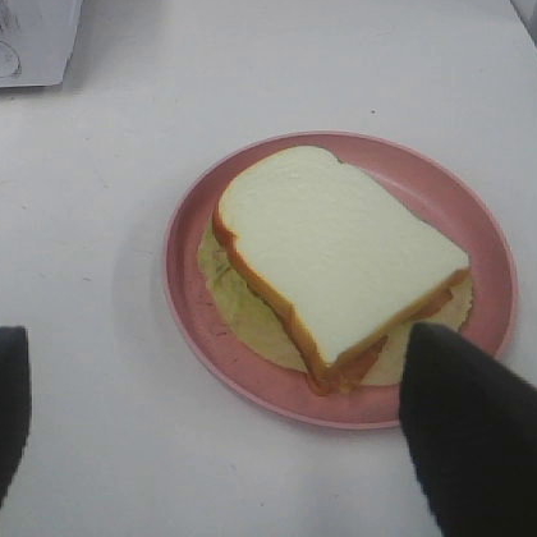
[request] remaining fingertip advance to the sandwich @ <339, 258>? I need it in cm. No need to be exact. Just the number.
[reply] 22
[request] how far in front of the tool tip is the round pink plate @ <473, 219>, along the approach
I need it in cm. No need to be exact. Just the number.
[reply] 27
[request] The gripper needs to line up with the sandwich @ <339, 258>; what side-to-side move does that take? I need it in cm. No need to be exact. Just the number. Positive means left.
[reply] -7
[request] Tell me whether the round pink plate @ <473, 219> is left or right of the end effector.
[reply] right
